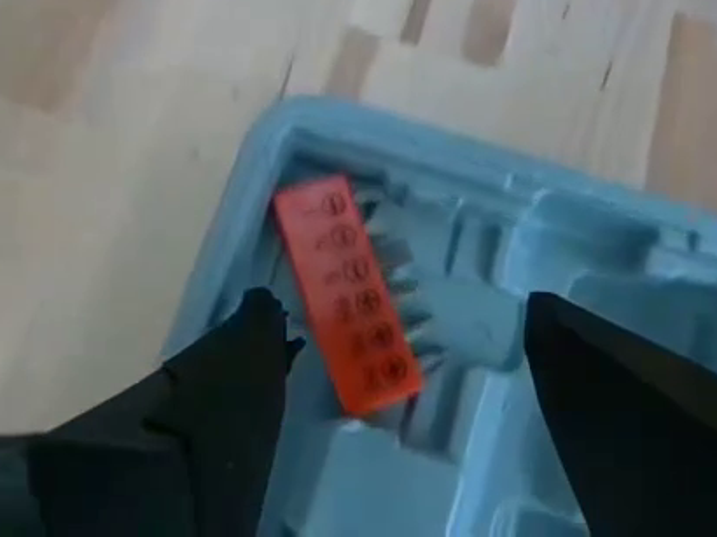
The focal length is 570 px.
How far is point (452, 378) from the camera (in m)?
0.13
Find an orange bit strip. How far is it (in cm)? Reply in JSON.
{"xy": [348, 296], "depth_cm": 12.3}
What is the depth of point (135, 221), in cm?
13.8
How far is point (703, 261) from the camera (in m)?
0.12
